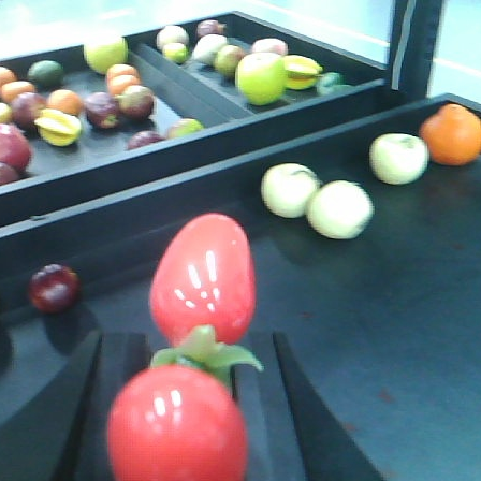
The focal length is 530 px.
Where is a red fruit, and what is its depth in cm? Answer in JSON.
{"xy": [177, 440], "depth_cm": 8.1}
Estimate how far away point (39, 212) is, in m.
0.851
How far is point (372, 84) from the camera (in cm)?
101.4
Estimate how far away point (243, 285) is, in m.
0.156
